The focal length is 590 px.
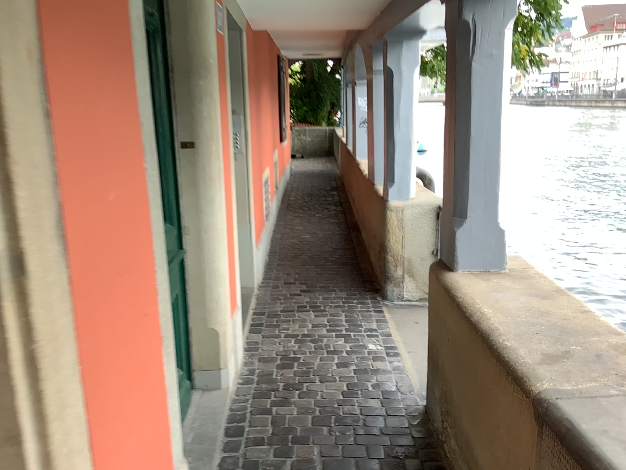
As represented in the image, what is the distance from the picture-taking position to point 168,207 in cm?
178

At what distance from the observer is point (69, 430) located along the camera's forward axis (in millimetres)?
949

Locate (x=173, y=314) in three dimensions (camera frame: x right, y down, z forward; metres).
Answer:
(-0.61, 0.35, 2.53)

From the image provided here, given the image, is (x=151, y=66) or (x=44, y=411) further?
(x=151, y=66)

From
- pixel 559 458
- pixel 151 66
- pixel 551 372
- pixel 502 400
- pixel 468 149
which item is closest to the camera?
pixel 559 458

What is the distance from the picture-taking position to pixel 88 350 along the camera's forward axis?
1014mm

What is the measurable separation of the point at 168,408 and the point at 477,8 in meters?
1.85

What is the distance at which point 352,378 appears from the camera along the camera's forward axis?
3158 millimetres

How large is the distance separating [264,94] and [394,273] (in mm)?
1871

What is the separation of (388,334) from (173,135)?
2035mm

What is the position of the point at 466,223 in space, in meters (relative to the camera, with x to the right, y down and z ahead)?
(0.64, -0.05, 2.46)

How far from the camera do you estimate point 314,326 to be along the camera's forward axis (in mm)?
3934

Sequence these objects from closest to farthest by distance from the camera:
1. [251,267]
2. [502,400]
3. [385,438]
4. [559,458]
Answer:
[559,458], [502,400], [385,438], [251,267]

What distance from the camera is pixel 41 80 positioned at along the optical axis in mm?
873

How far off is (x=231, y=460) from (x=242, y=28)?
2918 mm

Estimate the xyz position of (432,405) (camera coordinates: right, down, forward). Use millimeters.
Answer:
(547, 779, 2678)

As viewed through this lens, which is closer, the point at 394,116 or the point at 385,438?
the point at 385,438

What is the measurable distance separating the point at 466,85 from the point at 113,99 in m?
1.57

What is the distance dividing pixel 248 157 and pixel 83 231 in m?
3.31

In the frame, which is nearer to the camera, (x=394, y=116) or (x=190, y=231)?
(x=190, y=231)

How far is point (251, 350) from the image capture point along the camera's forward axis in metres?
3.53

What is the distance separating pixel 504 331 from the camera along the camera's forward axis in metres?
1.82

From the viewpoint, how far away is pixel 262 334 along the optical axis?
3798 millimetres
